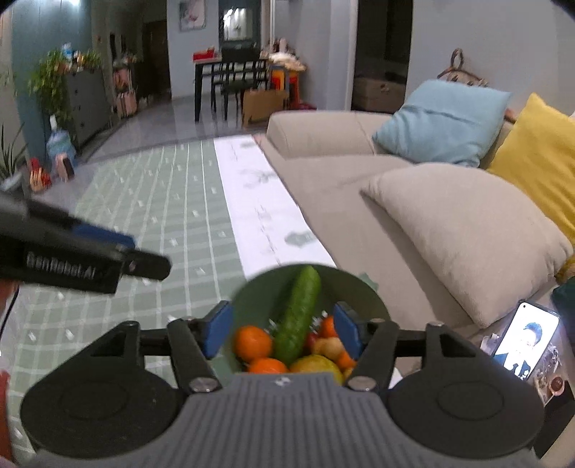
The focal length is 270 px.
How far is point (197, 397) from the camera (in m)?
0.05
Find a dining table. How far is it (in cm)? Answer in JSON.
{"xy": [210, 61], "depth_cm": 235.5}
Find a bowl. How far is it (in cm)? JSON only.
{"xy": [359, 288], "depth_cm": 32.8}
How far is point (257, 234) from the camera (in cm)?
52.0
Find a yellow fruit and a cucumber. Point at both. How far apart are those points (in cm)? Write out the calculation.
Yellow fruit: pixel (316, 364), depth ≈ 26.1 cm
Cucumber: pixel (300, 315), depth ≈ 30.9 cm
Offset in the image plane ≈ 4.4 cm
Depth offset = 30.9 − 26.1 = 4.8 cm
Distance = √(offset in the image plane² + depth offset²) = √(4.4² + 4.8²) = 6.5 cm
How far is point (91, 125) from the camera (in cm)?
239.7
